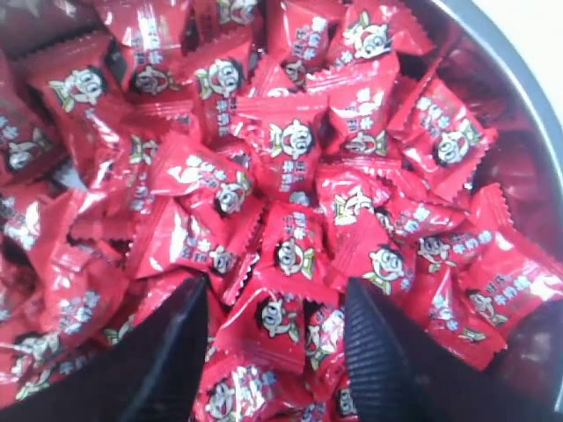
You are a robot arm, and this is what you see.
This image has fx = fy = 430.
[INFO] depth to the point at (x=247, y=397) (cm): 14.5
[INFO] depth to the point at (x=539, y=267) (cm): 14.6
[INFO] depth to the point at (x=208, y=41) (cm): 14.1
